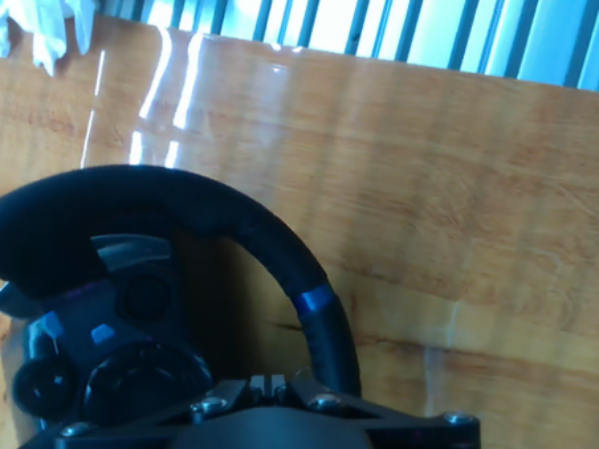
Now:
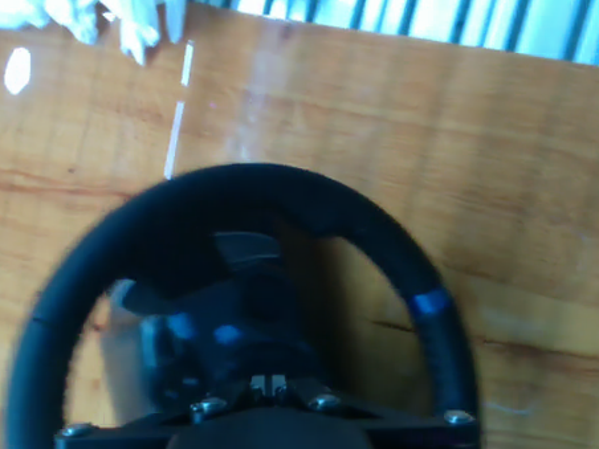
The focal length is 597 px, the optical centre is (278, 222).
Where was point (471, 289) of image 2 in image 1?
[368, 291]
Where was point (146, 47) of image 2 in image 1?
[56, 58]
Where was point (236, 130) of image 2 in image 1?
[146, 139]
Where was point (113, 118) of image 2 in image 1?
[26, 129]
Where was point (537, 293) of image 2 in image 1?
[429, 293]
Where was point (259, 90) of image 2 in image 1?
[167, 100]
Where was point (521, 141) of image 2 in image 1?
[411, 147]
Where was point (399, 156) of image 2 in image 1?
[300, 163]
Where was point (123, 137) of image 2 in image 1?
[36, 147]
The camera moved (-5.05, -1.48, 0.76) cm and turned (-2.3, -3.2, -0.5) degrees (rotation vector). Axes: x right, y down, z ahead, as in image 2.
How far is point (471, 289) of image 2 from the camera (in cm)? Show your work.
Same point in image 1: (368, 291)
Lens distortion: small
With the camera's turn undone = (368, 291) rotated by (2.3, 3.2, 0.5) degrees = (402, 268)
Parallax in x = 402 - 471 = -69 px
Pixels from centre = 402 - 278 = 124 px
Depth = (focal length * move right - pixels from centre * move ahead) / parallax = (597 * (-5.05) - 124 * 0.76) / (-69) = (-3014.85 - 94.24) / (-69) = -3109.09 / (-69) = 45.1 cm
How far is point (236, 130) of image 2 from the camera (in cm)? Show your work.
Same point in image 1: (146, 139)
Lens distortion: small
With the camera's turn undone = (146, 139) rotated by (2.3, 3.2, 0.5) degrees = (181, 114)
Parallax in x = 181 - 236 = -55 px
Pixels from centre = 181 - 278 = -97 px
Depth = (focal length * move right - pixels from centre * move ahead) / parallax = (597 * (-5.05) - (-97) * 0.76) / (-55) = (-3014.85 - (-73.72)) / (-55) = -2941.13 / (-55) = 53.5 cm
